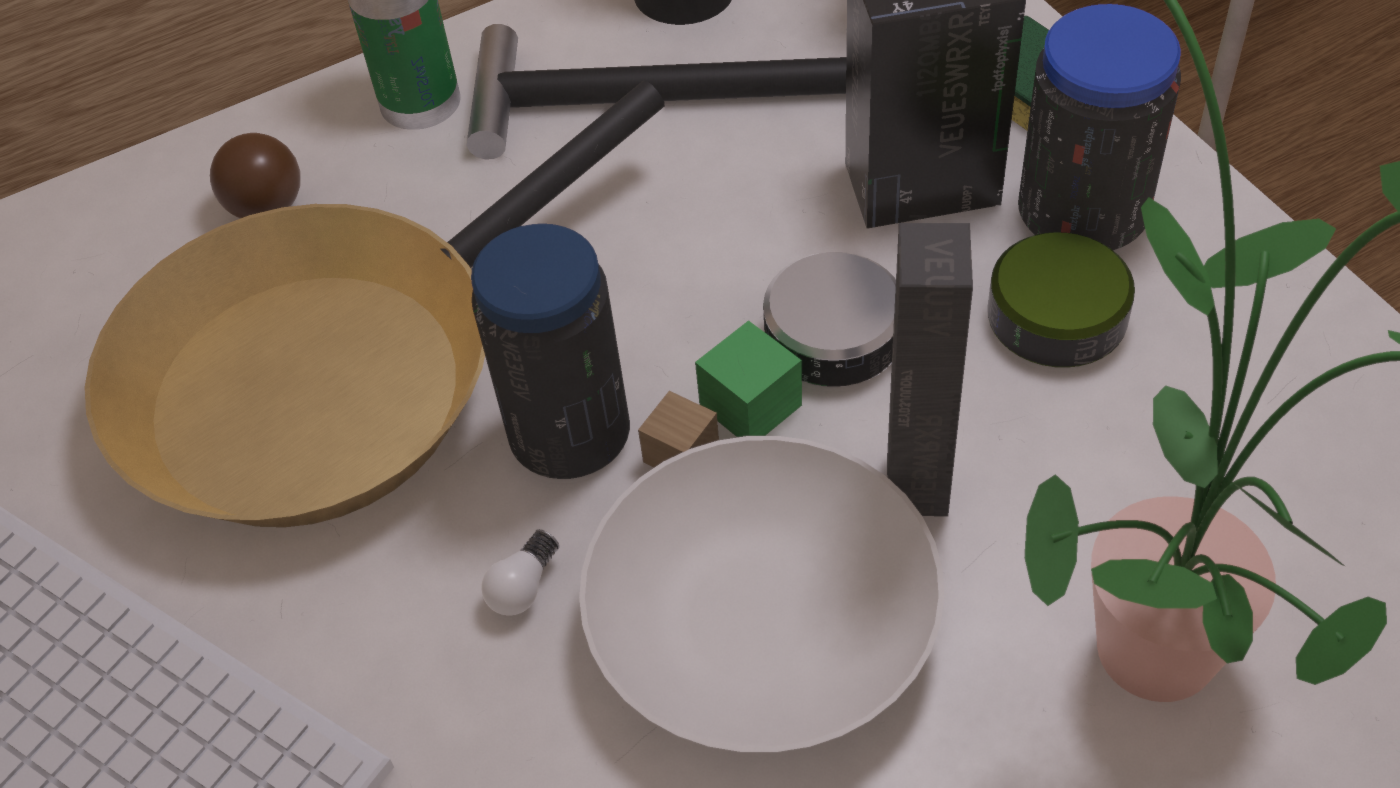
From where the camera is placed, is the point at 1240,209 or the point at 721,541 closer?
the point at 721,541

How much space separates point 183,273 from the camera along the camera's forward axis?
1018mm

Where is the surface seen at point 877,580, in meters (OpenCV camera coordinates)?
(0.096, 0.101, 0.879)

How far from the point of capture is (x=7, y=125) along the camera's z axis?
127.7 cm

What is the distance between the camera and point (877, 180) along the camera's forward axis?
101.6cm

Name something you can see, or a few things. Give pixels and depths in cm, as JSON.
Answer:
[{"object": "ball", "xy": [254, 175], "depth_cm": 104.5}, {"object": "cube", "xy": [749, 382], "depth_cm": 92.5}]

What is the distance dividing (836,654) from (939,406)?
0.145 metres

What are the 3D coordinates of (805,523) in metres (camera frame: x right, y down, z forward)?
(0.059, 0.073, 0.906)

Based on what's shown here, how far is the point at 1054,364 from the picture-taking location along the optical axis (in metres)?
0.965

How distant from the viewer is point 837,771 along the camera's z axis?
2.707ft

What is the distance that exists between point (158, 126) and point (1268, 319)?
89.5 centimetres

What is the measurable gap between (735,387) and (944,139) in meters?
0.215

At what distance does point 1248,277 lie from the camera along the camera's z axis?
68.1 cm

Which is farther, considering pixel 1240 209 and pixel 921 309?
pixel 1240 209

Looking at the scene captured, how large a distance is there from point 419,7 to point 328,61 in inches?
14.08

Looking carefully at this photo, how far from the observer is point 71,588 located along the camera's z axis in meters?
0.903

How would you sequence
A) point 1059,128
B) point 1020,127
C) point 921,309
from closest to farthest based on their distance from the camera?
1. point 921,309
2. point 1059,128
3. point 1020,127

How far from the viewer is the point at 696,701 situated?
0.843 m
